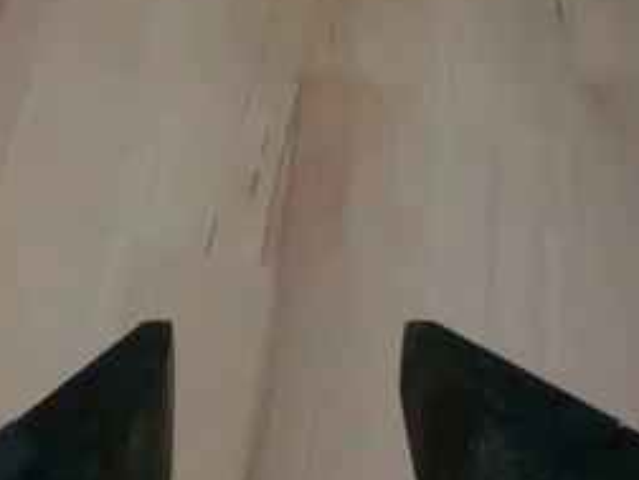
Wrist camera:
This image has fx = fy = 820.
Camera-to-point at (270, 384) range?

23.7 cm.

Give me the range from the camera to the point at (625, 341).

25.1 cm.

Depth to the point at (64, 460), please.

6.6 cm.

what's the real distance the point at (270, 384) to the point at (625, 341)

10.5 cm.

